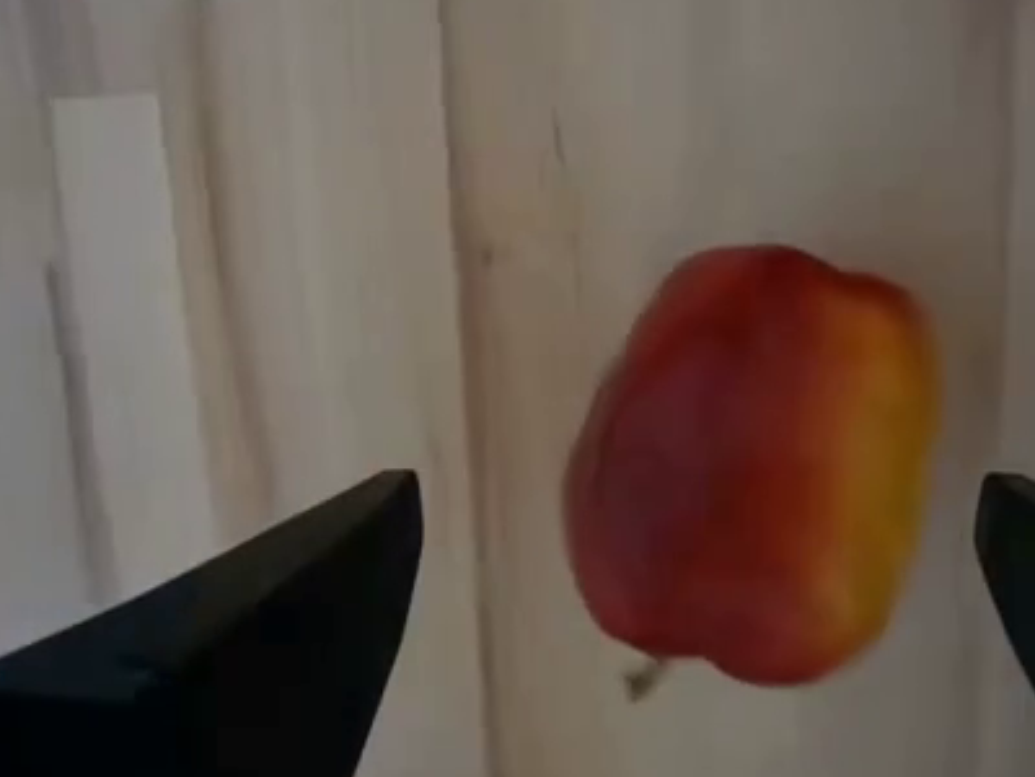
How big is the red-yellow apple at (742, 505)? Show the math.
Physical size ≈ 8.6 cm
Endpoints: (690, 658), (825, 263)
Size in pixels = √((825 − 690)² + (658 − 263)²) = 417 px
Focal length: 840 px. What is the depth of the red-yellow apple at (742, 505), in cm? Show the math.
Distance = focal length × physical size / size in pixels = 840 × 8.6 / 417 = 17.3 cm
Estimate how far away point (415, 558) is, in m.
0.104
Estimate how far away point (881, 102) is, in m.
0.203
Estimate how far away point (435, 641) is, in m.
0.263
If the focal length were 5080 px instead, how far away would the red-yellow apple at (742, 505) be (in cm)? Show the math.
Distance = focal length × physical size / size in pixels = 5080 × 8.6 / 417 = 104.8 cm
